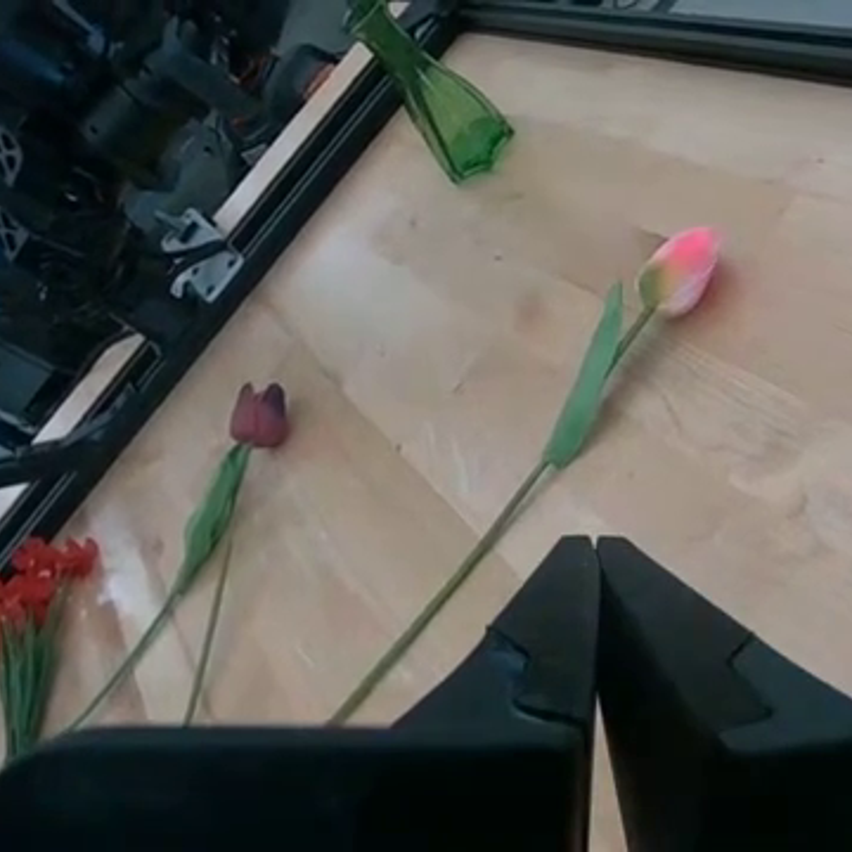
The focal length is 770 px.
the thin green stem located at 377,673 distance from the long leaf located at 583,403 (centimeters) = 17
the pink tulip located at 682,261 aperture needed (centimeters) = 3
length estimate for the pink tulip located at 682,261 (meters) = 0.04
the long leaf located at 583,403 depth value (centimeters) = 39
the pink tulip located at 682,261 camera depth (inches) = 14
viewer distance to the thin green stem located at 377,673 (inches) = 15
